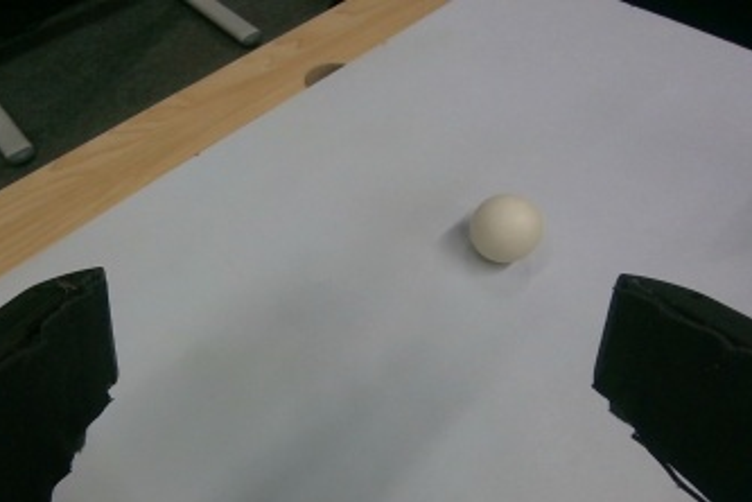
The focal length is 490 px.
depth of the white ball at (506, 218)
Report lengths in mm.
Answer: 271
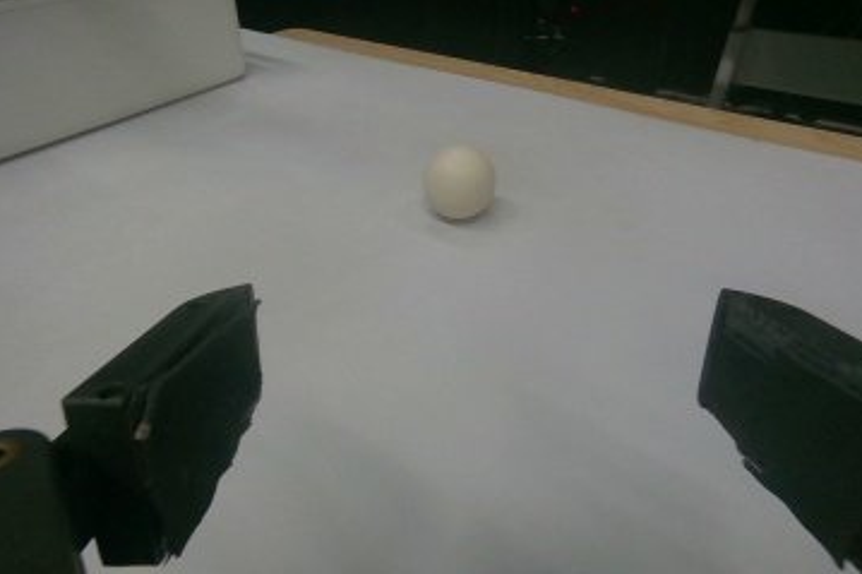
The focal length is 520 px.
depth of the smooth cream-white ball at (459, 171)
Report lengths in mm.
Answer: 270
